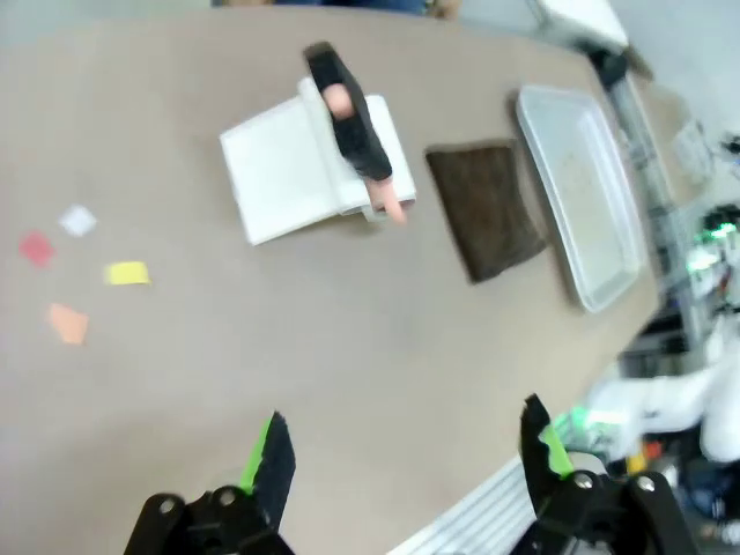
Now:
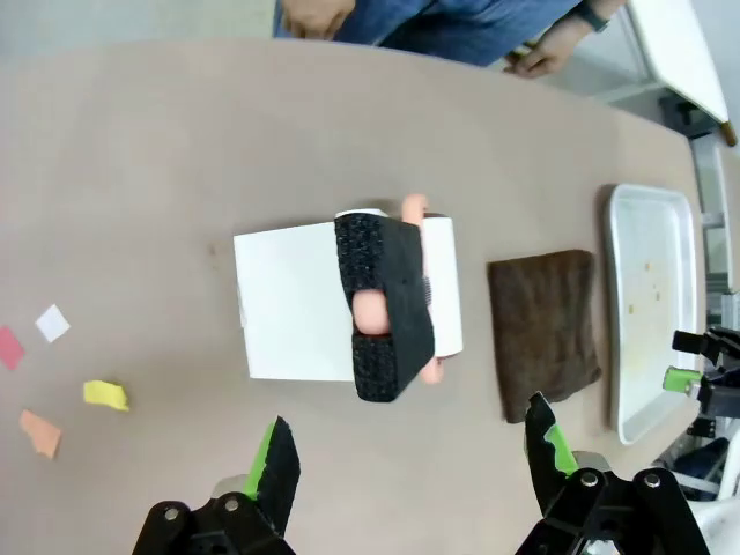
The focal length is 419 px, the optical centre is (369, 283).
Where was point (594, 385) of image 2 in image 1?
[543, 255]
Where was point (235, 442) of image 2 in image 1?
[244, 303]
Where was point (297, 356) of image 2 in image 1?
[286, 208]
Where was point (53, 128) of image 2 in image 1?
[70, 80]
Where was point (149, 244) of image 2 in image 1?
[156, 150]
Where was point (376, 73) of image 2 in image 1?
[307, 23]
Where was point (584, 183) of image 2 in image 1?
[493, 91]
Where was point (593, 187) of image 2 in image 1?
[502, 92]
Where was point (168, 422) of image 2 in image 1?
[185, 291]
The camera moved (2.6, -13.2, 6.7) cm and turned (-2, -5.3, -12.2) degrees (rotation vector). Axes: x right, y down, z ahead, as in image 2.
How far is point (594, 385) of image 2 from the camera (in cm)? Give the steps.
In image 1: (543, 255)
Lens distortion: too large to triangulate
Estimated depth ≈ 48.3 cm
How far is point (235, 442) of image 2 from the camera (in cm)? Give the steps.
In image 1: (244, 303)
Lens distortion: too large to triangulate
Estimated depth ≈ 28.5 cm
